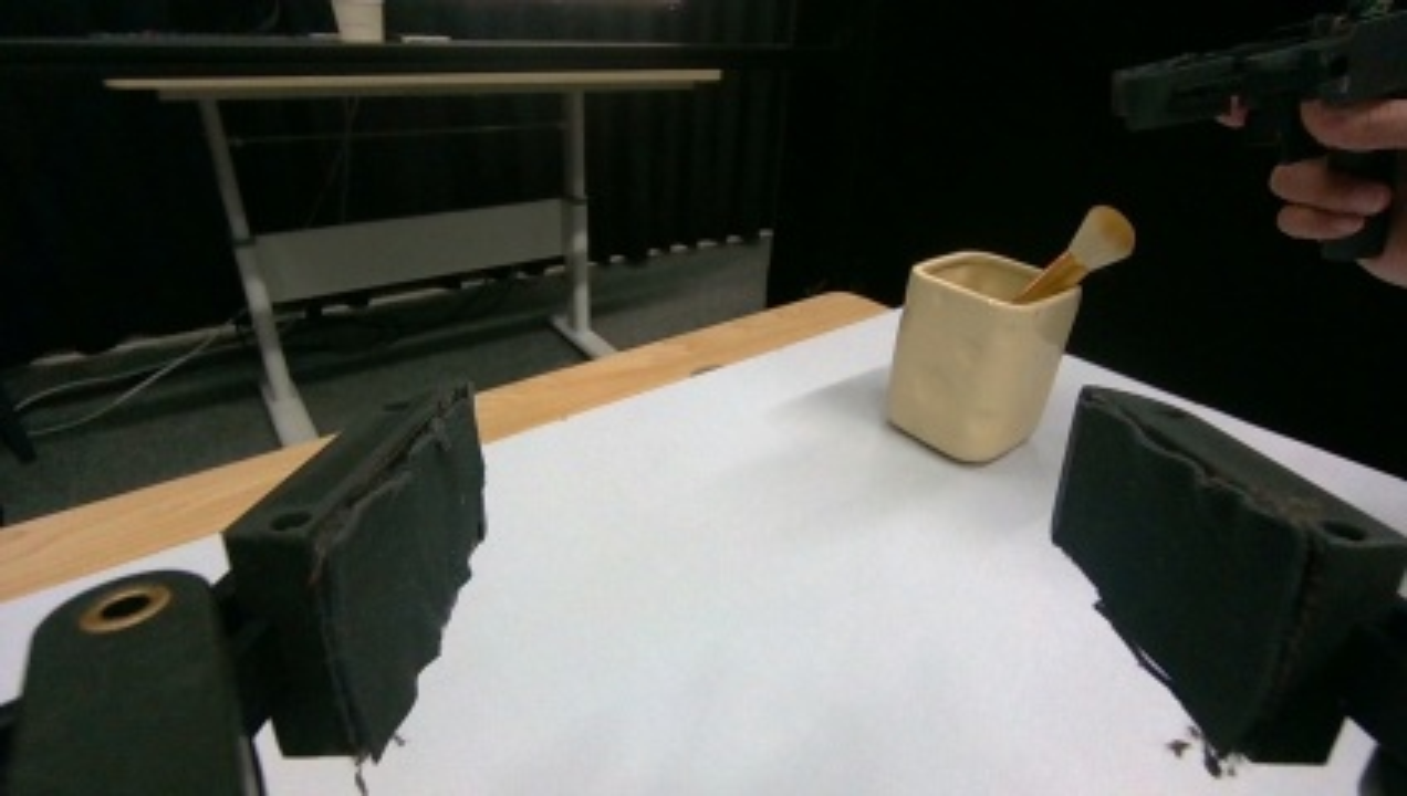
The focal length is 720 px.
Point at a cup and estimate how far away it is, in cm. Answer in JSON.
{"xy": [980, 346], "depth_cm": 41.6}
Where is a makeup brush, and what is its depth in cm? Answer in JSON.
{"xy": [1100, 243], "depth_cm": 41.1}
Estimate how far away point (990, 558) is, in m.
0.380
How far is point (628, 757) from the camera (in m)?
0.269
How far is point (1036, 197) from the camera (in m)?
1.095
